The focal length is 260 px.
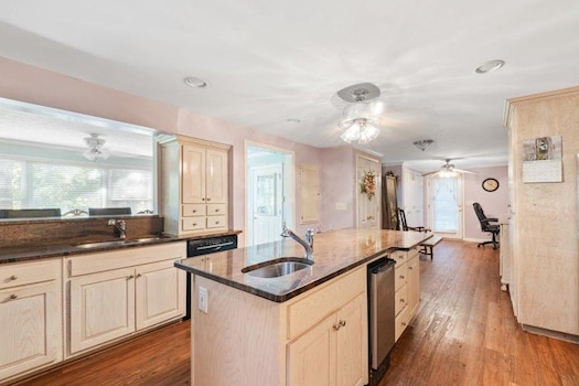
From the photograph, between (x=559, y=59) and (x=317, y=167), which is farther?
(x=317, y=167)

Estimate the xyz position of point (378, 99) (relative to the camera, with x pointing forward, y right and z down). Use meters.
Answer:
(2.61, 0.92, -0.93)

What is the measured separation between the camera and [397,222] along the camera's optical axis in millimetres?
6581

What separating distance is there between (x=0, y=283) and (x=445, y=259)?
6.25m

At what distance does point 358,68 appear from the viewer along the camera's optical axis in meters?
2.04

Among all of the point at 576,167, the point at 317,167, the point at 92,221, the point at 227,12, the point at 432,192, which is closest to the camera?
the point at 227,12

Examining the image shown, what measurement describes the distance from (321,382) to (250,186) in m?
4.28

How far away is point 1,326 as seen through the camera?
186 cm

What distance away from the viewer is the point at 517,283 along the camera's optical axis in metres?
2.42

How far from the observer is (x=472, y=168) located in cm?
752

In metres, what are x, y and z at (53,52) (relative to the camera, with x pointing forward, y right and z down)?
(2.02, -1.65, -0.99)

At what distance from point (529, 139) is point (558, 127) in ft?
0.75

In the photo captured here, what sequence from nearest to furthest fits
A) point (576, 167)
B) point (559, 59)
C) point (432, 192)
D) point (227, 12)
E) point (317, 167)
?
point (227, 12)
point (559, 59)
point (576, 167)
point (317, 167)
point (432, 192)

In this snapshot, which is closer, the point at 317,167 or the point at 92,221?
the point at 92,221

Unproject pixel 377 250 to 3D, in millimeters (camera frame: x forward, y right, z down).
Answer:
(1864, 662, 433)

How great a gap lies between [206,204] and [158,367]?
170 cm

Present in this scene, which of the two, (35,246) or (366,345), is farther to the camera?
(35,246)

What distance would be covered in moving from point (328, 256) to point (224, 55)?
1.60 metres

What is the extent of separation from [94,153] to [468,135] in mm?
6291

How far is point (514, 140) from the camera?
2551mm

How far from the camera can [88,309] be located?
223 cm

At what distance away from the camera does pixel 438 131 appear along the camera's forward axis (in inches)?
145

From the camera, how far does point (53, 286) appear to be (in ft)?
6.81
